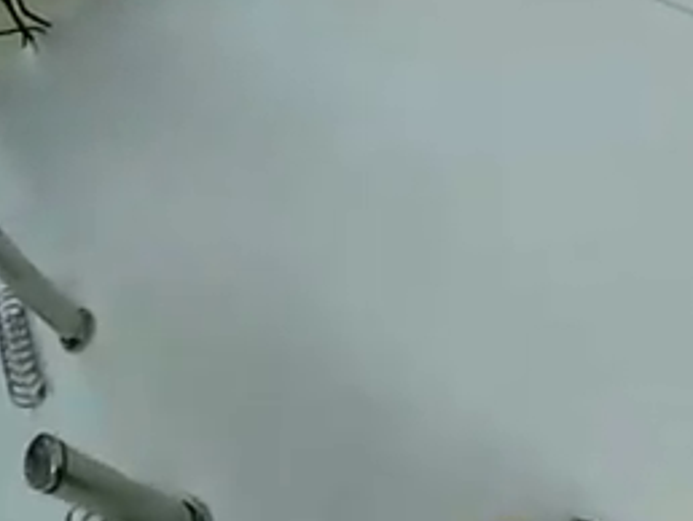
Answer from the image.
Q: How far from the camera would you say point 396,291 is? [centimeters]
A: approx. 16.7 cm
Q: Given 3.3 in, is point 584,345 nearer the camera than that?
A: no
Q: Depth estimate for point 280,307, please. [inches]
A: approx. 6.9 in
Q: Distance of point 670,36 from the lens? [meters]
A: approx. 0.212 m
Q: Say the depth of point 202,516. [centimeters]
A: approx. 14.1 cm
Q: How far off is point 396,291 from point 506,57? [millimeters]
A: approx. 122 mm
